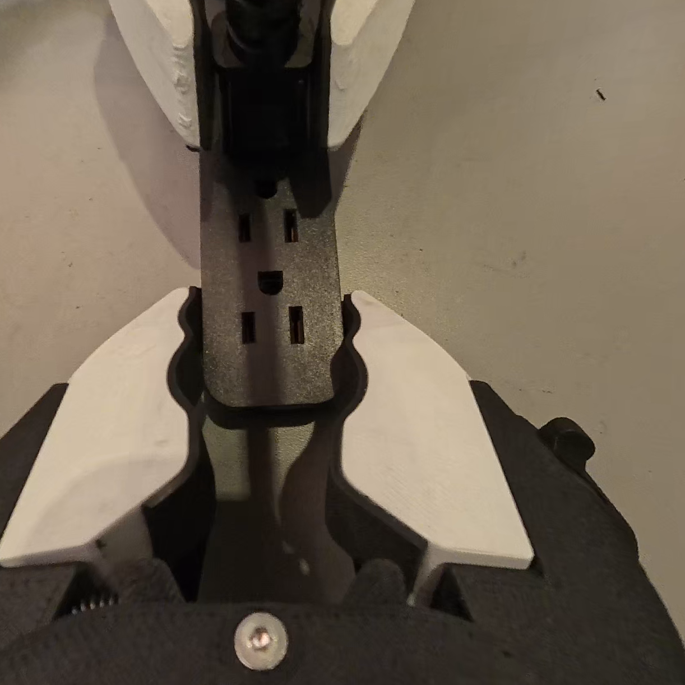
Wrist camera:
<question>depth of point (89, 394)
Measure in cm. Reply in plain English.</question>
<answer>The depth of point (89, 394) is 8 centimetres.</answer>
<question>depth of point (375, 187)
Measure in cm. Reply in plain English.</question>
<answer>From the viewpoint of this photo, point (375, 187) is 16 centimetres away.</answer>
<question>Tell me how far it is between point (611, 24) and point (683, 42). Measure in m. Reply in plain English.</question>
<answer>As the crow flies, point (611, 24) to point (683, 42) is 0.03 metres.</answer>
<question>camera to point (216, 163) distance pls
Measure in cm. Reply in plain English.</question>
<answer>The depth of point (216, 163) is 12 centimetres.</answer>
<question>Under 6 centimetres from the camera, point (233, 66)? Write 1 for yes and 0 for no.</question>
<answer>0</answer>
